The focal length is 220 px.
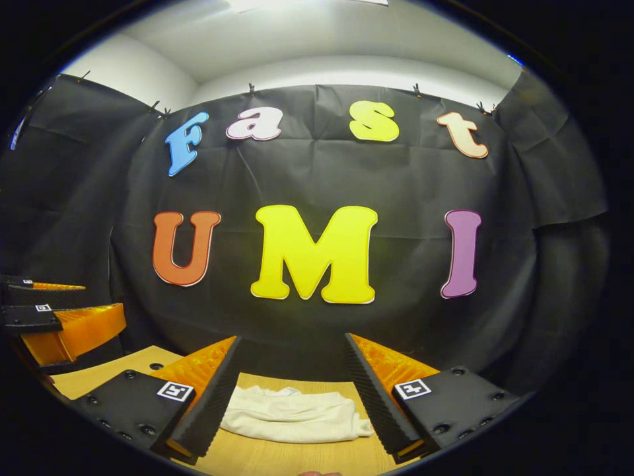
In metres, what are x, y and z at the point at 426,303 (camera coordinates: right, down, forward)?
(0.335, 0.218, 0.549)

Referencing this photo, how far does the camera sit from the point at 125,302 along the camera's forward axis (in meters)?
0.593

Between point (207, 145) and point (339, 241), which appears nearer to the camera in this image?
point (339, 241)

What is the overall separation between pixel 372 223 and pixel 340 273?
18.4cm

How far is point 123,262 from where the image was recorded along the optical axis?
0.610 m

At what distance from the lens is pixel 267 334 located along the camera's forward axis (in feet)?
1.820

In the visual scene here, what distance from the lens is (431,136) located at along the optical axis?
25.79 inches

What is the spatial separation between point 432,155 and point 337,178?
0.386 m

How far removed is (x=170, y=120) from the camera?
0.717 meters

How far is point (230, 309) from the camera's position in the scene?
56.9cm

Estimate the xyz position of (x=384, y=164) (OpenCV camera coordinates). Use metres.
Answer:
(0.230, -0.275, 0.639)

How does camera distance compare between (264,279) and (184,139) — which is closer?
(264,279)

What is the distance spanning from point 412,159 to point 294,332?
738 millimetres

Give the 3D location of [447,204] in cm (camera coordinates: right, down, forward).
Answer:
(42.9, -12.4, 58.8)

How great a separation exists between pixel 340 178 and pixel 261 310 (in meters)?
0.510

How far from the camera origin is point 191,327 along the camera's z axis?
0.559 m

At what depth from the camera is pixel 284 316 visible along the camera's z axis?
55.9 centimetres

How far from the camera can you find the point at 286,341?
0.551 metres

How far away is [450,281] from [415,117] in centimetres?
72.6

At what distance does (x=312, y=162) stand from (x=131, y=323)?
3.497ft

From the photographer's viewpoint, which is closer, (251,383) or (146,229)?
(251,383)
